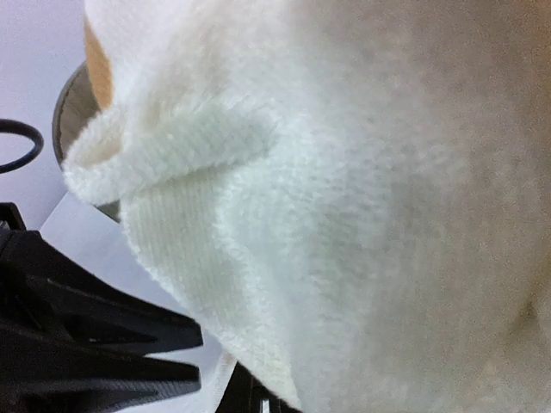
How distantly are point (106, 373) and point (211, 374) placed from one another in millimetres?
105

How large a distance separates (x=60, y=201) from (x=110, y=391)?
1.333ft

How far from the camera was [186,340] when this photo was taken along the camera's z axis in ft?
0.354

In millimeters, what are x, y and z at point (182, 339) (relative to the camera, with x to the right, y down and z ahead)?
(-35, 53, 107)

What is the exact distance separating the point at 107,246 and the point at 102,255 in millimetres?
11

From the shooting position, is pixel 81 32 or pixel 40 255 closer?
pixel 40 255

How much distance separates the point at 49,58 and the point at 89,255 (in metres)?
0.280

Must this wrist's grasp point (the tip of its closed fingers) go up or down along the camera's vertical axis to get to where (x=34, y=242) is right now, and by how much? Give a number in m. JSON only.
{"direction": "up", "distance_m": 0.039}

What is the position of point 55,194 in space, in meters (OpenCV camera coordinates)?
(-0.339, -0.021, 0.385)

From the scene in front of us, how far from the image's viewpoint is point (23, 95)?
290 millimetres

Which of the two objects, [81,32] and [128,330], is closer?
[128,330]

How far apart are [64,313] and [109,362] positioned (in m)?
0.039

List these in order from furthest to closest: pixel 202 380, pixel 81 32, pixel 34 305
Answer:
pixel 81 32 > pixel 202 380 > pixel 34 305

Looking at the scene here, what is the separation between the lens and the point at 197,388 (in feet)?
0.293

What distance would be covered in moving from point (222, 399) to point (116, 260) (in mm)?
230

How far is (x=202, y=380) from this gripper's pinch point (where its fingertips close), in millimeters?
97

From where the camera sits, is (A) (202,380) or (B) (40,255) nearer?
(B) (40,255)

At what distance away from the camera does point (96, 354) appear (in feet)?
0.238

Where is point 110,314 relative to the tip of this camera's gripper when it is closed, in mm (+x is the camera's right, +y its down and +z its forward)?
(-58, -12, 1)

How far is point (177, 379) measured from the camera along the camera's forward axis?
0.271 feet

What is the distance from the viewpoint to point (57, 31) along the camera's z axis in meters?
0.283

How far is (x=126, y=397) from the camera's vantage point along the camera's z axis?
0.084 meters

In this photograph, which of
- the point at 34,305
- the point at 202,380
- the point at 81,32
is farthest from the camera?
the point at 81,32

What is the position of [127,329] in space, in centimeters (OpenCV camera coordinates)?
(-5.7, 5.0, 10.4)

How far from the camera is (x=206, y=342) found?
17.4cm

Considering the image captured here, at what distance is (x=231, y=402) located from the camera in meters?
0.061
